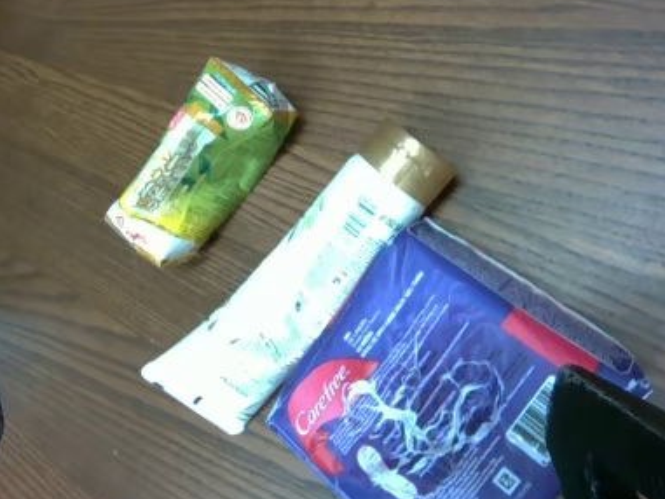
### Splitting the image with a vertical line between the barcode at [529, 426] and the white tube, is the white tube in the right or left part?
left

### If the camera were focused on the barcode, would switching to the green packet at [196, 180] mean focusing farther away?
yes

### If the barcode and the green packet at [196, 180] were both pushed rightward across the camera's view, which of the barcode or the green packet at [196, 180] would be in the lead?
the barcode

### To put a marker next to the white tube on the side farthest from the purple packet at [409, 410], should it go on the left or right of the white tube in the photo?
left

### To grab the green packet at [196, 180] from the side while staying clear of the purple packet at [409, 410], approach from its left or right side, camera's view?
left

